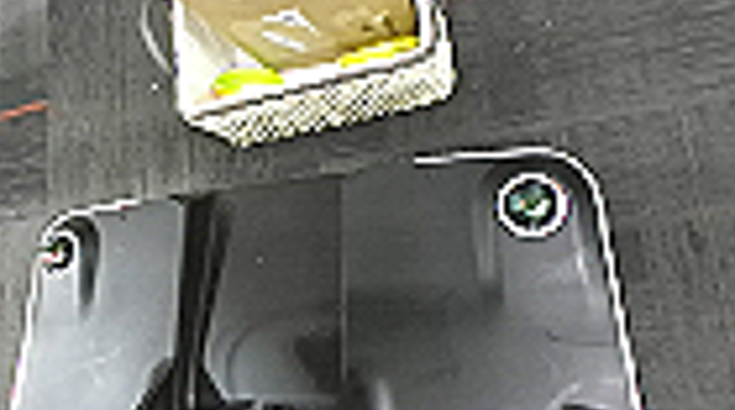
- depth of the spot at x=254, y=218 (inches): 21.1
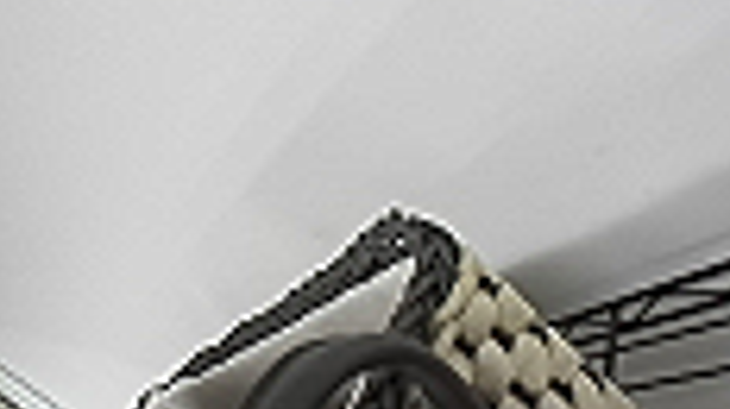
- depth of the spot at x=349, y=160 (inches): 17.2
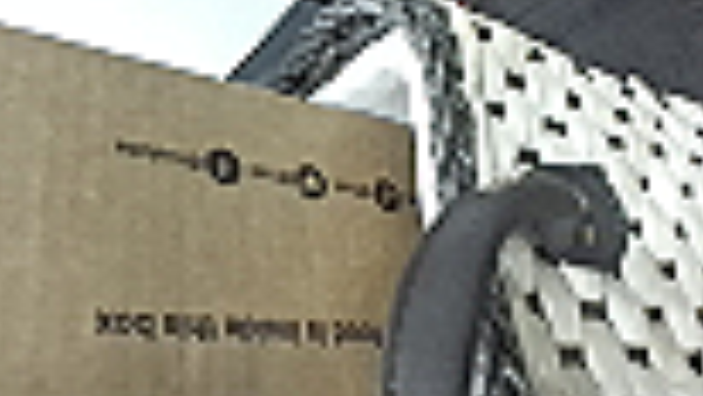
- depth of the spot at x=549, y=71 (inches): 11.1
